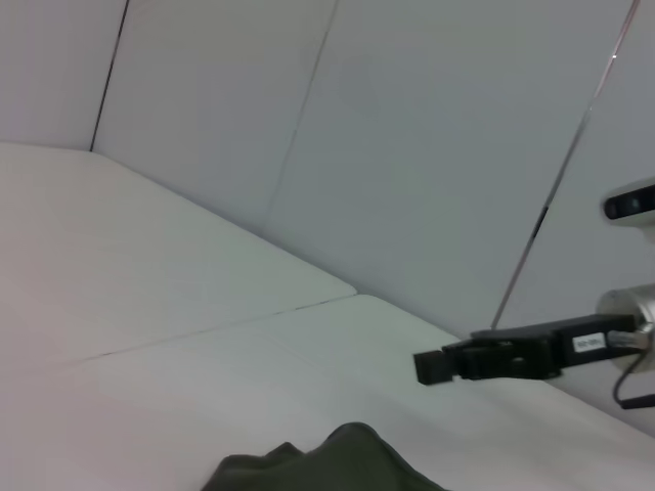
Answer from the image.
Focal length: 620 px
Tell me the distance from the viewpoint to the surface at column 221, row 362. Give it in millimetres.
The surface at column 221, row 362 lies at roughly 538 millimetres from the camera.
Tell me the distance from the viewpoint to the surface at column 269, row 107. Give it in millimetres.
The surface at column 269, row 107 lies at roughly 965 millimetres from the camera.
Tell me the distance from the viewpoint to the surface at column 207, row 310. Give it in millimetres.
The surface at column 207, row 310 lies at roughly 634 millimetres from the camera.
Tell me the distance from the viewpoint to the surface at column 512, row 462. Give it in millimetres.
The surface at column 512, row 462 lies at roughly 549 millimetres from the camera.
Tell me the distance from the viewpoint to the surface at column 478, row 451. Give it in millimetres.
The surface at column 478, row 451 lies at roughly 547 millimetres from the camera.
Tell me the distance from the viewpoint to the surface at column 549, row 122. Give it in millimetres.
The surface at column 549, row 122 lies at roughly 779 millimetres from the camera.
